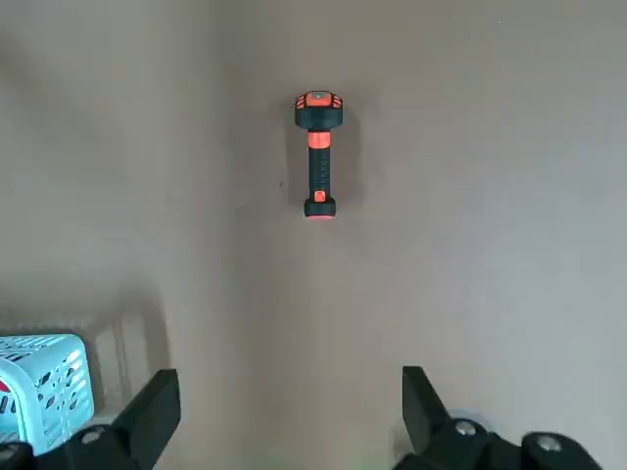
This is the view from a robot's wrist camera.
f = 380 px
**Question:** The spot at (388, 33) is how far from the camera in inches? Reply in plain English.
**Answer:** Maybe 22.7 inches.

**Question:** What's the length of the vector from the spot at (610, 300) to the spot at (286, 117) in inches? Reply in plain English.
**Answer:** roughly 24.6 inches

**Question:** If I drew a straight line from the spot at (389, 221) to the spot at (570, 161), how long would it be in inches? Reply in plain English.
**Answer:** Roughly 12.0 inches in a straight line.

